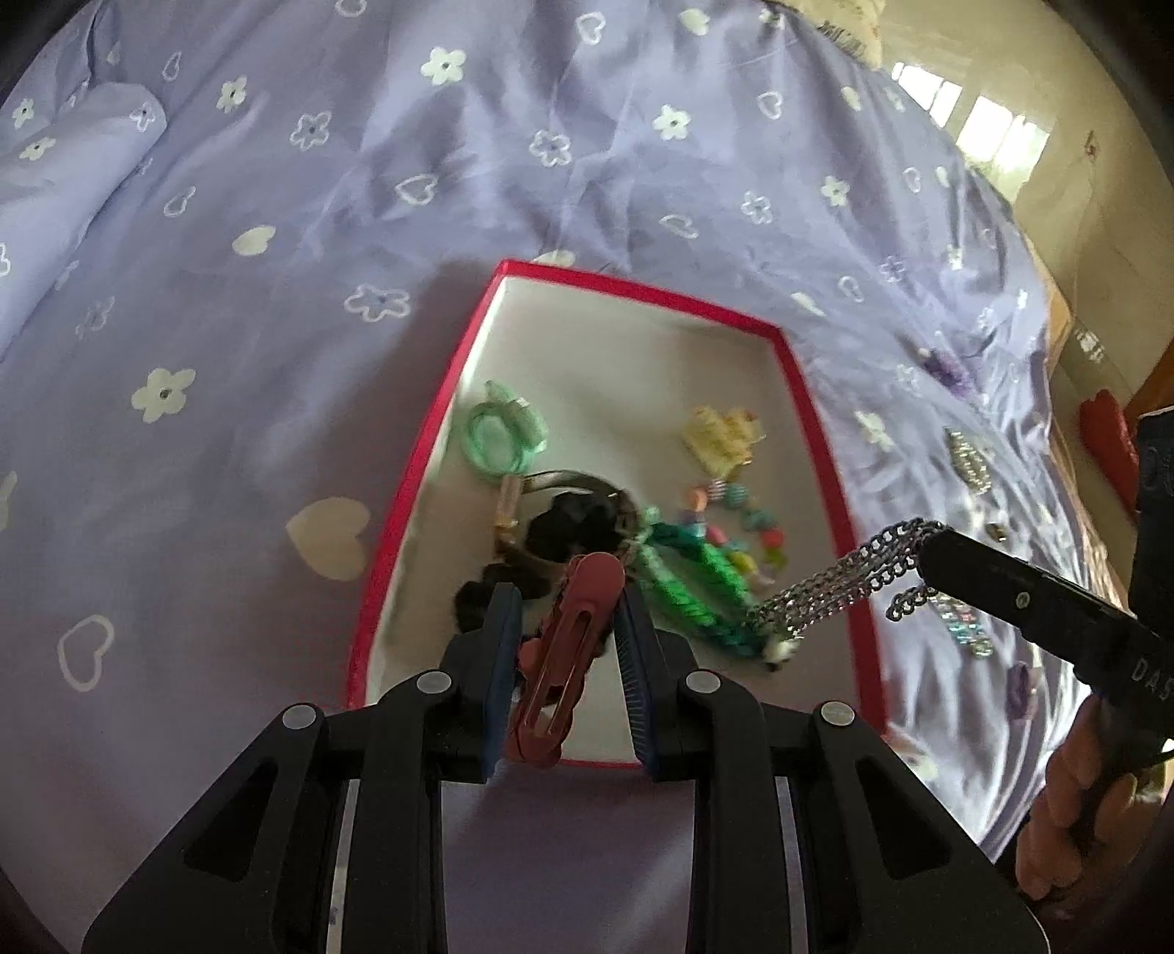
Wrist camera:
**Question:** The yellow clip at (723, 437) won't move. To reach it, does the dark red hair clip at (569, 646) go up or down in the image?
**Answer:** Up

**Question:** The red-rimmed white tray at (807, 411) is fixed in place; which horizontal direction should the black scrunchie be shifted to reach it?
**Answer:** Right

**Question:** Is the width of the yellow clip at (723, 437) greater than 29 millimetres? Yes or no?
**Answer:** Yes

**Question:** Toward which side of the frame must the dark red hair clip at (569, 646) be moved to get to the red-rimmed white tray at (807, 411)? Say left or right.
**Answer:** Right

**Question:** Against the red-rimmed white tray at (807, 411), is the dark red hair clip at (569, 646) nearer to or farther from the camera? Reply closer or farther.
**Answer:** Closer

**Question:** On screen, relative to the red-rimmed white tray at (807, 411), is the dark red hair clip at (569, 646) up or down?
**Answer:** Down

